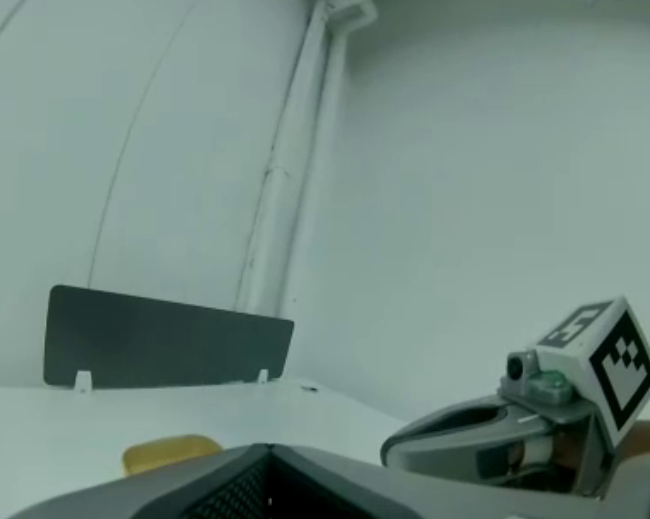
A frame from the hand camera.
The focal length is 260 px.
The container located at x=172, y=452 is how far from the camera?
0.305 m.
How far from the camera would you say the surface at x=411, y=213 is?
The camera is 1.115 m from the surface at x=411, y=213.
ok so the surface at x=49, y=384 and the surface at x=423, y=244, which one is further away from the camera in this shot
The surface at x=423, y=244 is farther.
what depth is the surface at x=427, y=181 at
The depth is 1.130 m.
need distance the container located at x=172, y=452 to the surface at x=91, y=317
The distance is about 0.353 m.
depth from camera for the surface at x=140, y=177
Its depth is about 0.619 m.
